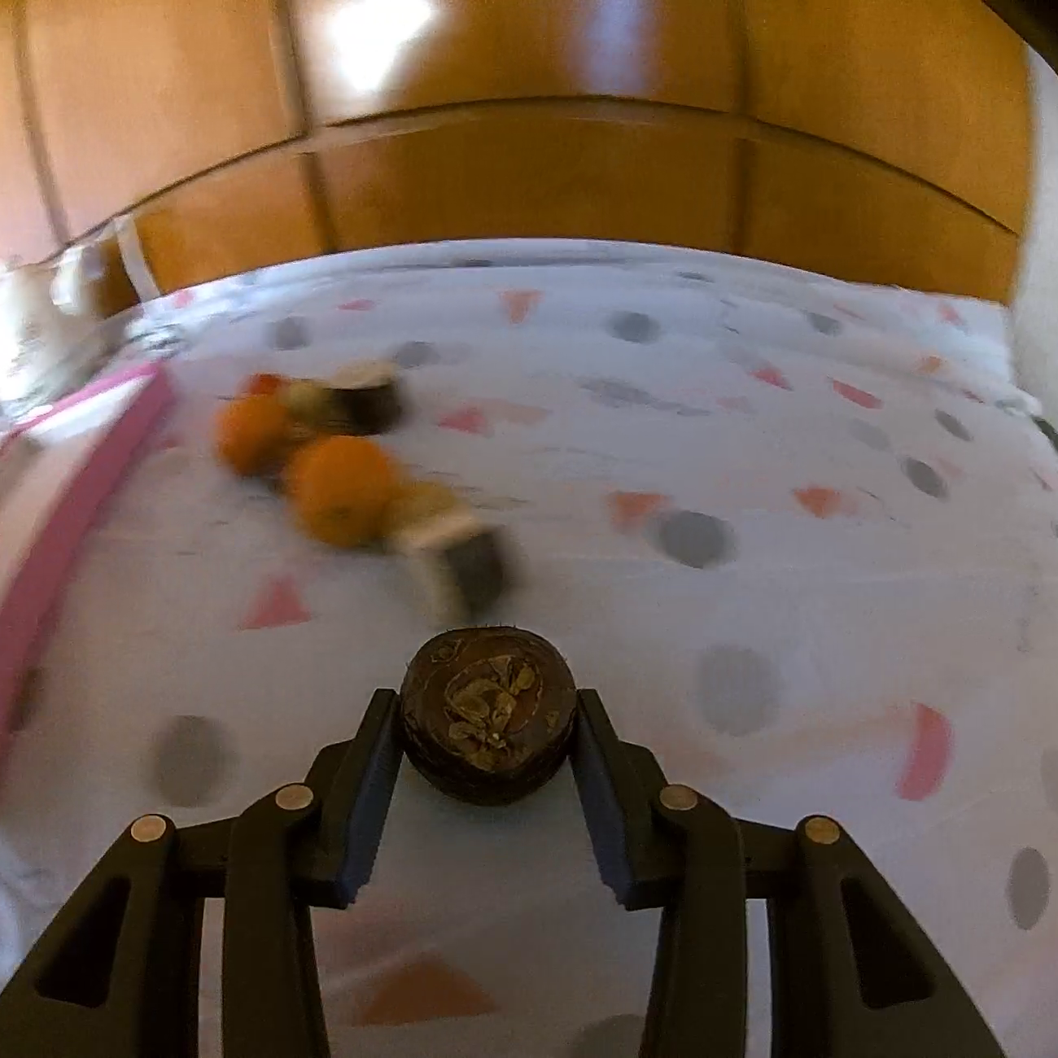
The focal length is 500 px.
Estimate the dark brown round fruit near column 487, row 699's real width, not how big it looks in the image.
About 38 mm across.
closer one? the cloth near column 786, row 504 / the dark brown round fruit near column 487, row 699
The dark brown round fruit.
